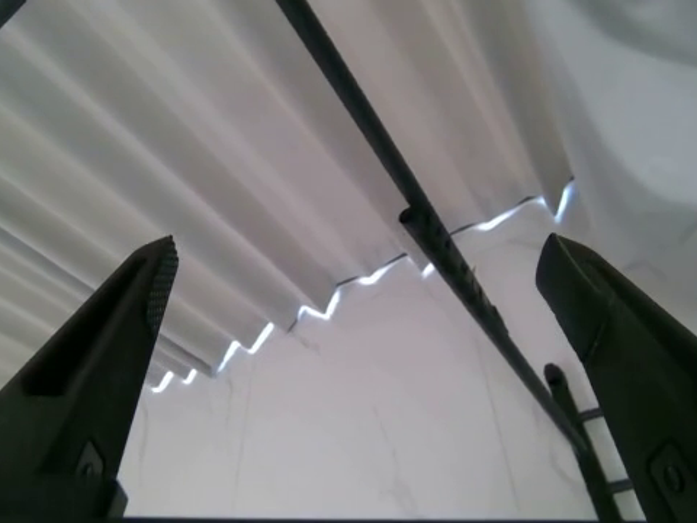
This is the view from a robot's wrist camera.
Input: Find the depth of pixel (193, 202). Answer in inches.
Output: Approximately 52.3 inches.
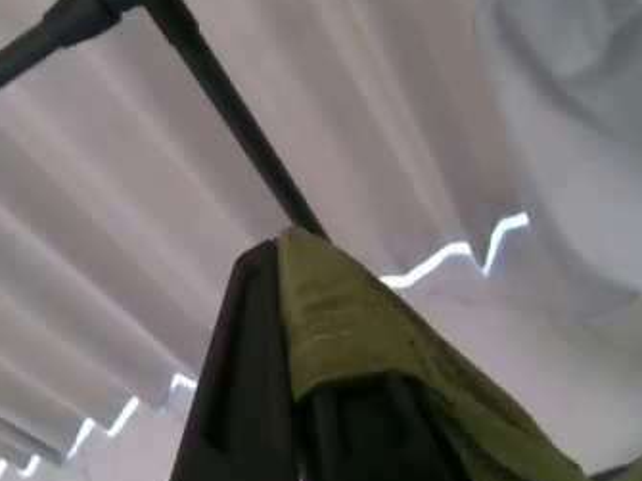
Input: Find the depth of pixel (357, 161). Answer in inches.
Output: Approximately 55.2 inches.
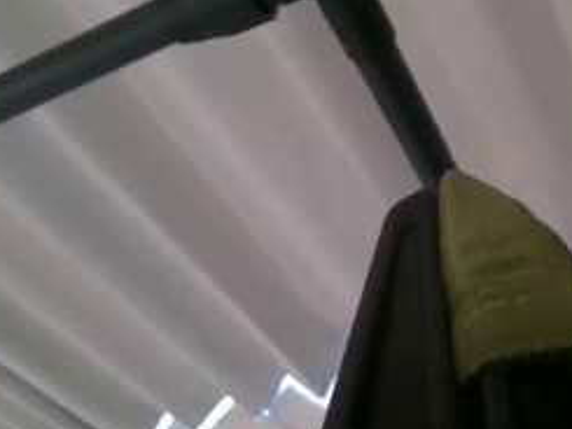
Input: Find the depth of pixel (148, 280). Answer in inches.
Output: Approximately 58.7 inches.
